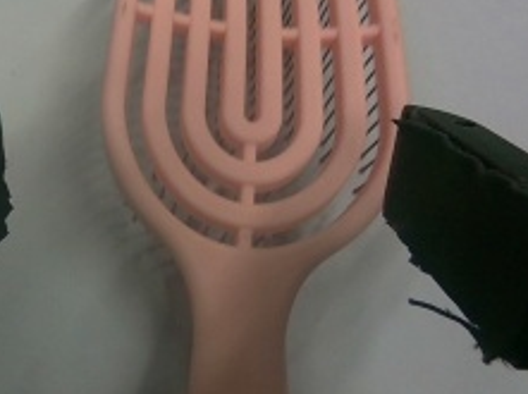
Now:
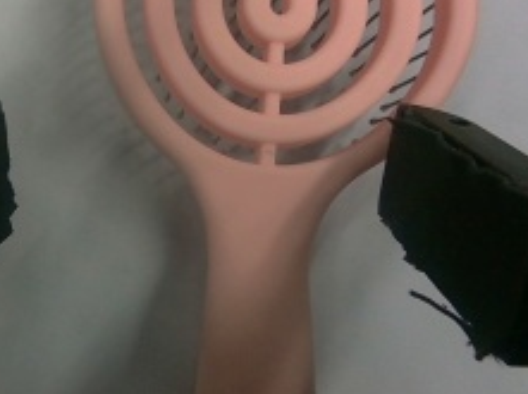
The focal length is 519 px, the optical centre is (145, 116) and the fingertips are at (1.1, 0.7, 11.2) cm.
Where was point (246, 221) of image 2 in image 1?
[228, 298]
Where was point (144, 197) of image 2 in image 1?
[139, 288]
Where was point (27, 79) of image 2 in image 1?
[38, 174]
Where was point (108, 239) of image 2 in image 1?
[104, 326]
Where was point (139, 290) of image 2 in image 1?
[131, 376]
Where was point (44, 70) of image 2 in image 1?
[54, 167]
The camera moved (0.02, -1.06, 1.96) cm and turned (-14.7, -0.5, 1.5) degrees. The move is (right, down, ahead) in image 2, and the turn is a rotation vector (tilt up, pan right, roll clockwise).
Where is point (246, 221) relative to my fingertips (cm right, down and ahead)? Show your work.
In image 1: (228, 298)
Lens distortion: small
Without the rotation = (228, 298) rotated by (14.7, 0.5, -1.5) degrees = (231, 156)
Parallax in y = 156 - 221 = -65 px
Pixels from centre = 156 - 116 = 40 px
Depth = (focal length * move down - pixels from centre * move ahead) / parallax = (519 * (-1.06) - 40 * 1.96) / (-65) = (-550.14 - 78.4) / (-65) = -628.54 / (-65) = 9.7 cm
Right of the camera = (x - centre x) * depth / focal length = (246 - 145) * 9.7 / 519 = 1.9 cm
Down from the camera = (y - centre y) * depth / focal length = (221 - 116) * 9.7 / 519 = 2.0 cm
Offset = (right, down, depth) - fingertips = (1.9, 2.0, 9.7) - (1.1, 0.7, 11.2) = (0.8, 1.3, -1.5) cm
Is that point where the fingertips would close? yes
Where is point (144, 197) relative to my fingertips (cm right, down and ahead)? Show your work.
In image 1: (139, 288)
Lens distortion: small
Without the rotation = (139, 288) rotated by (14.7, 0.5, -1.5) degrees = (146, 149)
Parallax in y = 149 - 197 = -48 px
Pixels from centre = 149 - 116 = 33 px
Depth = (focal length * move down - pixels from centre * move ahead) / parallax = (519 * (-1.06) - 33 * 1.96) / (-48) = (-550.14 - 64.68) / (-48) = -614.82 / (-48) = 12.8 cm
Right of the camera = (x - centre x) * depth / focal length = (144 - 145) * 12.8 / 519 = 0.0 cm
Down from the camera = (y - centre y) * depth / focal length = (197 - 116) * 12.8 / 519 = 2.0 cm
Offset = (right, down, depth) - fingertips = (0.0, 2.0, 12.8) - (1.1, 0.7, 11.2) = (-1.1, 1.3, 1.6) cm
Is that point where the fingertips would close? maybe
